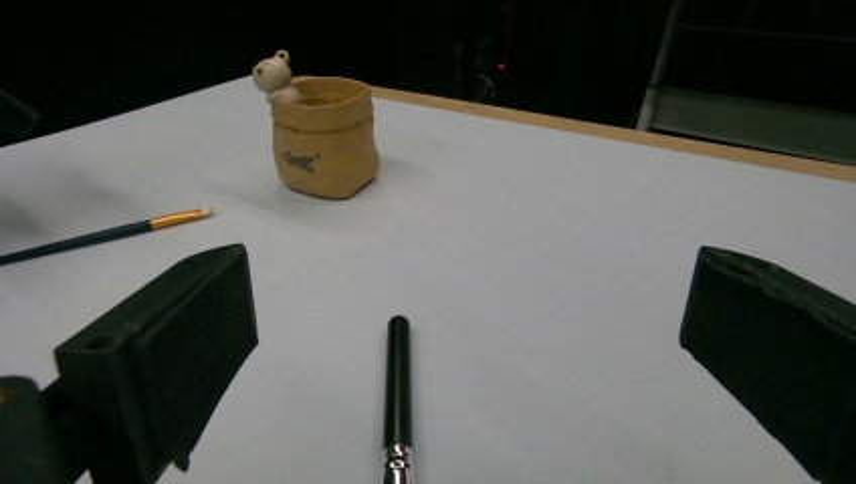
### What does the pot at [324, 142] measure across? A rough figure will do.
0.08 m

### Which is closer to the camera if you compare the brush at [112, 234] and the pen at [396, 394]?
Pretty sure it's the pen.

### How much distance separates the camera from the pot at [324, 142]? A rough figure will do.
It's roughly 0.32 m from the lens.

